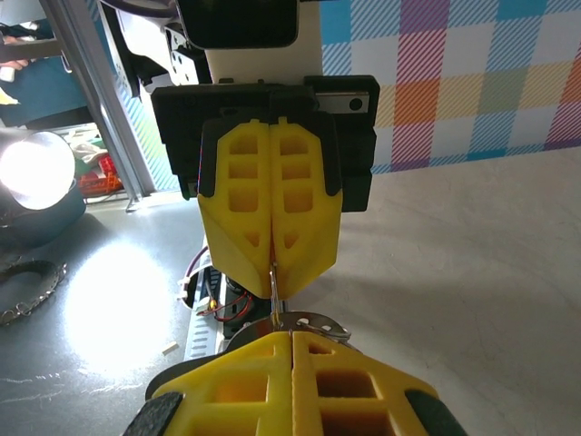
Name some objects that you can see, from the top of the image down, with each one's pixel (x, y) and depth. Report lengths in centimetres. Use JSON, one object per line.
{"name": "checkered tablecloth", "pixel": [459, 80], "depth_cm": 69.1}
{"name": "red plastic object", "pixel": [106, 164], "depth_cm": 86.3}
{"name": "bright round lamp", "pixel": [37, 169], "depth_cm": 57.3}
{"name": "red plastic object", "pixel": [89, 186], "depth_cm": 81.9}
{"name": "metal ring", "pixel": [51, 274], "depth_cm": 59.1}

